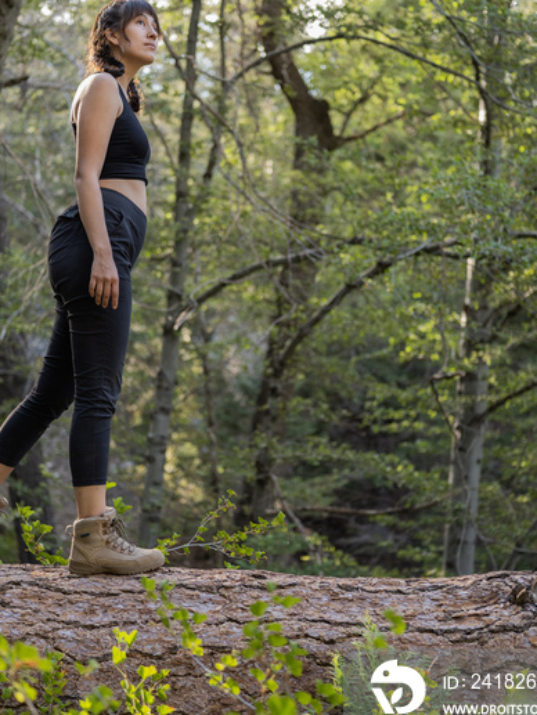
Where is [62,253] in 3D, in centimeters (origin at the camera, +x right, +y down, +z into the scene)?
(-65, -33, 297)

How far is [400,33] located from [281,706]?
7.72 metres

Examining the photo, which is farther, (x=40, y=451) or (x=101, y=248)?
(x=40, y=451)

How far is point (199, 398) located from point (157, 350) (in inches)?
67.4

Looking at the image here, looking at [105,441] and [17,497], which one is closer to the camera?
[105,441]

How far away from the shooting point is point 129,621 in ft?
8.65

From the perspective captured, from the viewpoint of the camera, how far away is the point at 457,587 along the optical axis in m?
2.88

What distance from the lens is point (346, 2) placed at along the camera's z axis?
8.08 m

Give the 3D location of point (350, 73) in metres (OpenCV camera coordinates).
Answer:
(1.13, -3.88, 12.83)

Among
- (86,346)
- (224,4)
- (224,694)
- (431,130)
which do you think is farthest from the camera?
(431,130)

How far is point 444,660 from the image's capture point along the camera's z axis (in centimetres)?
247

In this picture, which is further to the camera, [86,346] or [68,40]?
[68,40]

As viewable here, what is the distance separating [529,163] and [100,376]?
5.00m

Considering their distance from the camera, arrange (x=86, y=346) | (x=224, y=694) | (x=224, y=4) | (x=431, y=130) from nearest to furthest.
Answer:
(x=224, y=694) < (x=86, y=346) < (x=224, y=4) < (x=431, y=130)

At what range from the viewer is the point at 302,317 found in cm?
970

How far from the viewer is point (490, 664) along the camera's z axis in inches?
97.6

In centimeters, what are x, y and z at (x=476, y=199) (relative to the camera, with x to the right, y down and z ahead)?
(139, -105, 631)

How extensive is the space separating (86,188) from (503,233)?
4313 millimetres

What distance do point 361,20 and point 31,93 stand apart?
9.82 ft

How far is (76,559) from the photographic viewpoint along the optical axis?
2.95m

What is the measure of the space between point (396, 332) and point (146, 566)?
254 inches

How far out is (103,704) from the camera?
149 cm

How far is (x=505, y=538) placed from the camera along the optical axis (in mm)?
9704
